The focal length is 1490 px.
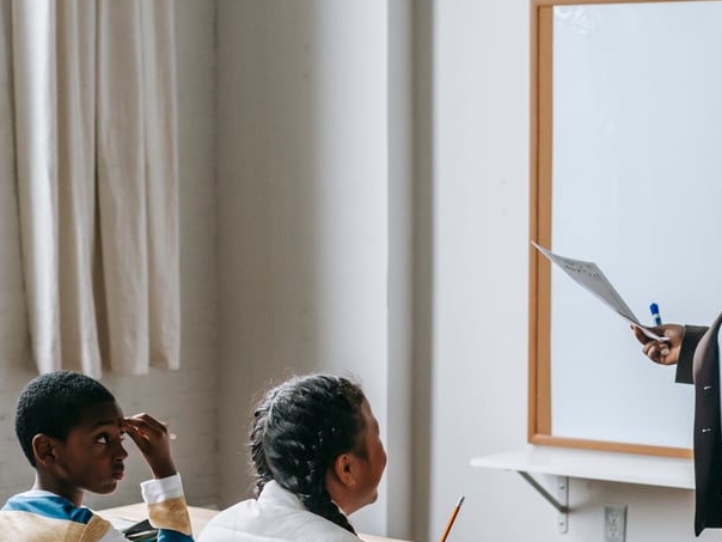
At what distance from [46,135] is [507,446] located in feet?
5.02

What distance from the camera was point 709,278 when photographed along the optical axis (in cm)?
375

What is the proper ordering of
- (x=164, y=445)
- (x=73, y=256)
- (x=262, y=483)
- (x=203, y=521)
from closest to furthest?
(x=262, y=483)
(x=164, y=445)
(x=203, y=521)
(x=73, y=256)

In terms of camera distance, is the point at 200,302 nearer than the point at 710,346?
No

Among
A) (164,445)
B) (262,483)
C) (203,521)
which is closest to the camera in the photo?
(262,483)

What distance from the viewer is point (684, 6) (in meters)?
3.81

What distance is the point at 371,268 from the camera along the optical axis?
14.4ft

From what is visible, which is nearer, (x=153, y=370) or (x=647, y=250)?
(x=647, y=250)

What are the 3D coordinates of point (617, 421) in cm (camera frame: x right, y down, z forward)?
(69, 40, 395)

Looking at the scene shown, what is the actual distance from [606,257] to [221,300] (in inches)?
54.7

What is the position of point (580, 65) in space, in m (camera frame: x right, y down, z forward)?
(0.59, -0.55, 4.00)

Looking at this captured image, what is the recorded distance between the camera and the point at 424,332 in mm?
4406

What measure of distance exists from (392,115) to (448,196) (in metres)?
0.28

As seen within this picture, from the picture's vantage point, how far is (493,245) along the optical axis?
423 cm

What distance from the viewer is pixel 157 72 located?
4.42 metres

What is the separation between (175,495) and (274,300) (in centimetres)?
192

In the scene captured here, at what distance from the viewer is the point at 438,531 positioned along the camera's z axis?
14.6 feet

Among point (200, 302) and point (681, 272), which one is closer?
point (681, 272)

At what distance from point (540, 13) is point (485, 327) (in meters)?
0.89

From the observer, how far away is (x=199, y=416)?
4.76m

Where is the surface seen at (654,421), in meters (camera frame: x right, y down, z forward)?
(0.78, 0.40, 3.88)

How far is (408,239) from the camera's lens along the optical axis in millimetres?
4411

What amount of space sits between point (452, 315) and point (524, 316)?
256 millimetres
